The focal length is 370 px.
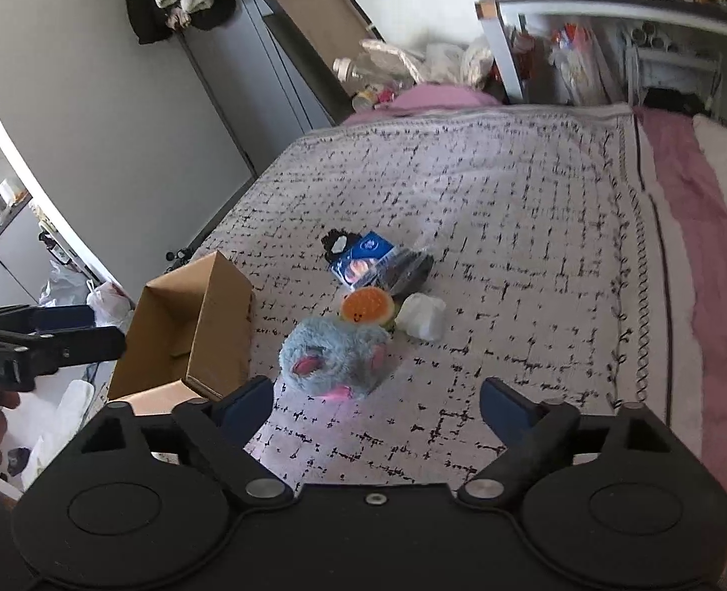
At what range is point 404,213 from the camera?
1.690ft

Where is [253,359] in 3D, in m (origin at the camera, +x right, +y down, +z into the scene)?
(-0.138, 0.080, 0.451)

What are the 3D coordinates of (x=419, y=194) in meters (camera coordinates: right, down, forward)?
(0.082, -0.150, 0.538)

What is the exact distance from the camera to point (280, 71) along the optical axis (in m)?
1.315

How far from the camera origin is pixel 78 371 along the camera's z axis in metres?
1.431

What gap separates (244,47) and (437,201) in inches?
52.83

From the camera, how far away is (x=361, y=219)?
1.824 feet

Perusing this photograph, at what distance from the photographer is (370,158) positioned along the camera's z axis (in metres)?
0.664

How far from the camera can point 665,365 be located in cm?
25.1

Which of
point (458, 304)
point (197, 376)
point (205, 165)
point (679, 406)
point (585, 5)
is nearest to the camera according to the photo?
point (679, 406)

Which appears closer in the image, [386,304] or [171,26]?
[386,304]

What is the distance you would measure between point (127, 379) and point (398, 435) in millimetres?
350

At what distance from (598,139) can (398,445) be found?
1.763 ft

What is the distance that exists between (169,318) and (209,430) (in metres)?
0.522

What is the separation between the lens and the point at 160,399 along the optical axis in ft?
1.132

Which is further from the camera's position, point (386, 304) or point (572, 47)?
point (572, 47)

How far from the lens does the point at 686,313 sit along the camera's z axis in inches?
10.41

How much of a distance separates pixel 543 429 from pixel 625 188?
0.481 metres

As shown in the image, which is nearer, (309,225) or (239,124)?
(309,225)

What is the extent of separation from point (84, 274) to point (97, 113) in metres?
0.713

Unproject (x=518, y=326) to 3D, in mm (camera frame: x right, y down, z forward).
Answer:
(148, 30, 335)

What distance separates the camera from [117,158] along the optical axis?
4.001ft

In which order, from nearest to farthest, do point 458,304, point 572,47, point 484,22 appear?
point 458,304 < point 484,22 < point 572,47
